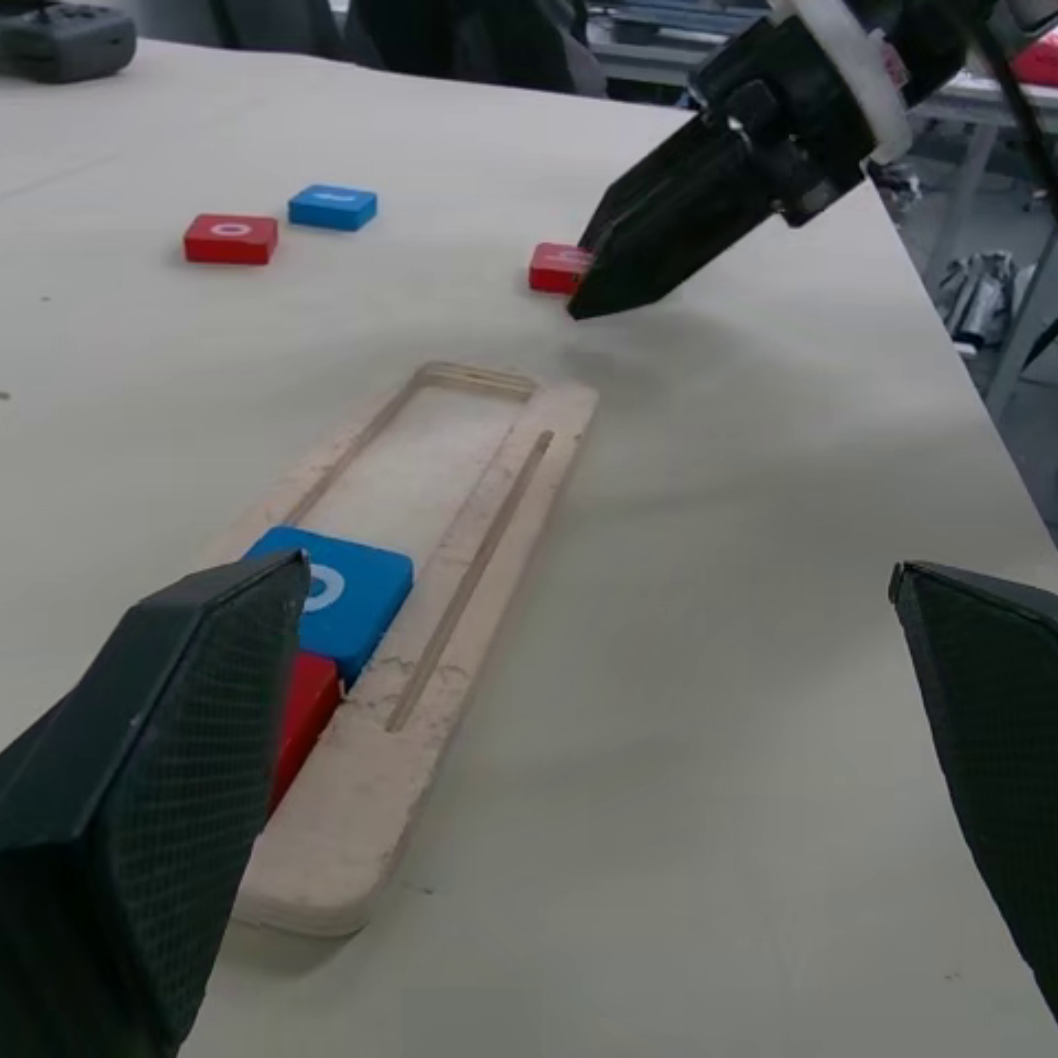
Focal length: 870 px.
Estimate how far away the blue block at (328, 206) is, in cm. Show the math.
Actual size: about 3.4 cm
Edge pixels: (289, 201), (374, 213)
Size in the image = sqrt((374 - 289)^2 + (213 - 201)^2) = 86 px
Depth = focal length * actual size / size in the image = 870 * 3.4 / 86 = 34.4 cm
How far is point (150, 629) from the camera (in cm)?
7.2
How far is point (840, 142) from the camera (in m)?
0.256
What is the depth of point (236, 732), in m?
0.079
